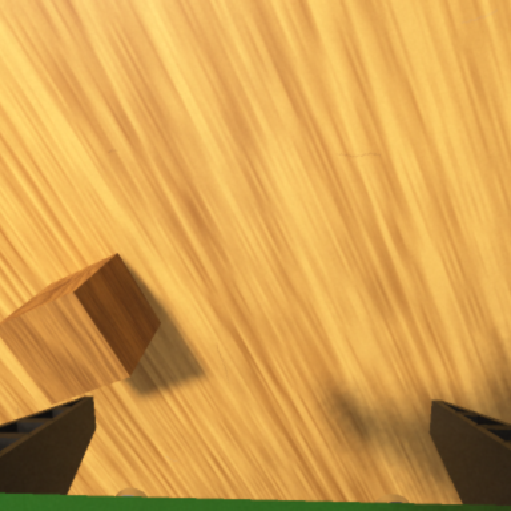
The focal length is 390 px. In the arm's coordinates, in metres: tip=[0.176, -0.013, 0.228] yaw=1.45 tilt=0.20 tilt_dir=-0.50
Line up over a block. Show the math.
Block: pixel (81, 330)
Going straight down, the gripper lands at: (275, 246)
Offset right in the picture ≈ -0.094 m
Offset up in the picture ≈ -0.028 m
Picture right, in the arm's axes = (cos(yaw), sin(yaw)) = (cos(1.45), sin(1.45)) = (0.121, 0.993)
Picture up, in the arm's axes = (-sin(yaw), cos(yaw)) = (-0.993, 0.121)
Move = offset right × picture right + offset up × picture up = -0.094 × (0.121, 0.993) + (-0.028) × (-0.993, 0.121) = (0.016, -0.097) m
New position = tip + move = (0.176, -0.013) + (0.016, -0.097) = (0.192, -0.110) m
Length of the move = √(0.016² + (-0.097)²) = 0.098 m
Already lined up (within 0.02 m)? 0.098 ≥ 0.02, so no
